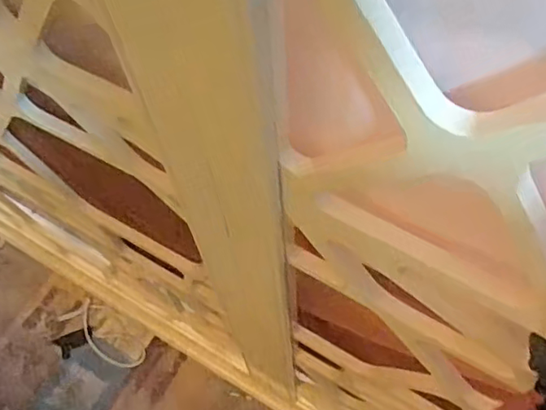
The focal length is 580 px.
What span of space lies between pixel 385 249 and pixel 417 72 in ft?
0.617

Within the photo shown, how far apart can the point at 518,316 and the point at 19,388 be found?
1.278 meters

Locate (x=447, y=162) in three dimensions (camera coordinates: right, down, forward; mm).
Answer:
(107, -26, 354)

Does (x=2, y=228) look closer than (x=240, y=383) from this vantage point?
No

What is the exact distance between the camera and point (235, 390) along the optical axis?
1333mm

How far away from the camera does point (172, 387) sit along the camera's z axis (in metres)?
1.334

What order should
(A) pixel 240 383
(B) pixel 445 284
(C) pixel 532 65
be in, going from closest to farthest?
(C) pixel 532 65 → (B) pixel 445 284 → (A) pixel 240 383

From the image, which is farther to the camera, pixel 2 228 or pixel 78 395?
pixel 2 228

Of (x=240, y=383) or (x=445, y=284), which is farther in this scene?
(x=240, y=383)

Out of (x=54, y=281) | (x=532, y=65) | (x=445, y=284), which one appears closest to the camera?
(x=532, y=65)

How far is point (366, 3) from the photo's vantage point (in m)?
0.249

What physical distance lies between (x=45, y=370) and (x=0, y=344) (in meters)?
0.137

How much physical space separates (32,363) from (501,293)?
1.272m

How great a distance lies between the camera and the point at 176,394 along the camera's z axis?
1.324m

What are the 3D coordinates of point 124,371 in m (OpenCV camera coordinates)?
(-0.355, 0.396, 1.363)

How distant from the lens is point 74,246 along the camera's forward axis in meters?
1.394

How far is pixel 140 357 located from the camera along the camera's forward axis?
4.520 ft

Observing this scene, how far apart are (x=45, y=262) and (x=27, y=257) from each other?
6.0cm

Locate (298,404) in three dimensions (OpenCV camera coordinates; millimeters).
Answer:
(54, 432, 1246)

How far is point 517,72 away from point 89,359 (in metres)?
1.314

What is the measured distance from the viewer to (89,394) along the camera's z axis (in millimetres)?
1354

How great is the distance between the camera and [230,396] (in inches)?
52.20

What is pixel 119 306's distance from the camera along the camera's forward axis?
1416 mm
